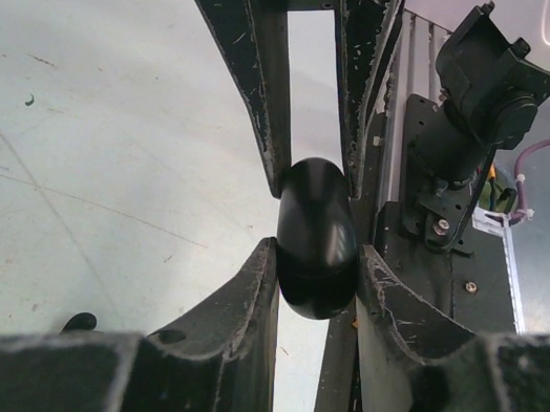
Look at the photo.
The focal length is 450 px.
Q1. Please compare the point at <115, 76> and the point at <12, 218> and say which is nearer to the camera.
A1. point at <12, 218>

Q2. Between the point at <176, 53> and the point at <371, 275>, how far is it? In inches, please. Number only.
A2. 15

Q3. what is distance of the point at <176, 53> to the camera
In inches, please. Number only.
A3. 17

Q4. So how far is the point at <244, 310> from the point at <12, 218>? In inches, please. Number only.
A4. 10

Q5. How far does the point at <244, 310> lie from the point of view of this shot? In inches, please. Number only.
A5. 4

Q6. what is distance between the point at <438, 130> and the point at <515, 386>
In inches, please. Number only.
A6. 15

